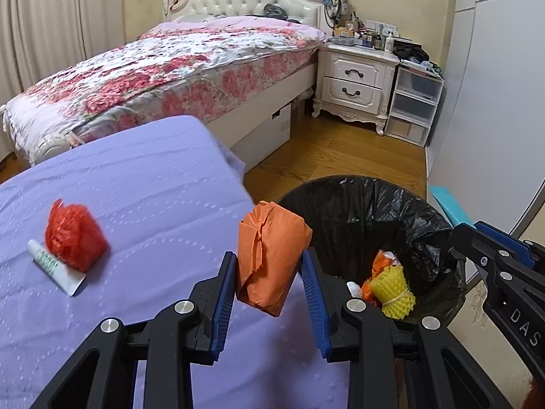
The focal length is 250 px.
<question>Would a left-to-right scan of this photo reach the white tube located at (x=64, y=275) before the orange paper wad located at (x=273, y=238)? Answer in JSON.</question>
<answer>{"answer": "yes"}</answer>
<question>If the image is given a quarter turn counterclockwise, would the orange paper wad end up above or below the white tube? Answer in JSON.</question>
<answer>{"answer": "above"}</answer>
